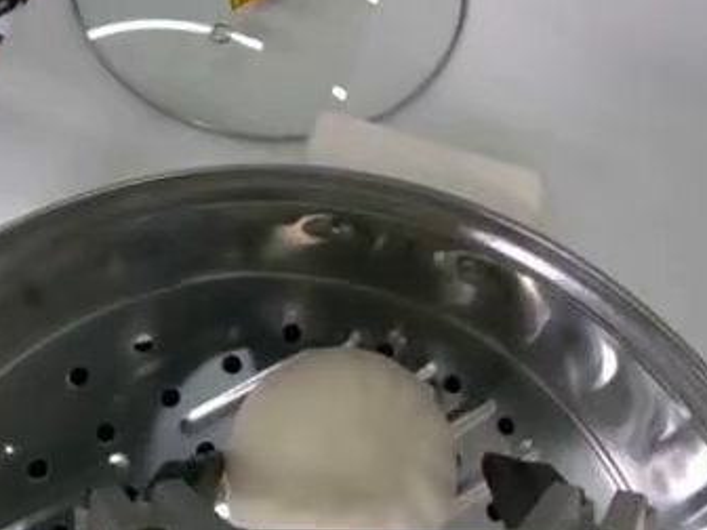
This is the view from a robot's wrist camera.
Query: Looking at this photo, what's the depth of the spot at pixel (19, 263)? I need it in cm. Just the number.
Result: 17.7
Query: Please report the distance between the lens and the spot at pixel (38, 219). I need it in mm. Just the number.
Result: 176
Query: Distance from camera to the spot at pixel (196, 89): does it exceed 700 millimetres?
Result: No.
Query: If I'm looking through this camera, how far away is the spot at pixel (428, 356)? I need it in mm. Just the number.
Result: 255
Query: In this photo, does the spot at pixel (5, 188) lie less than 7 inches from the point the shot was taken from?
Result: No.
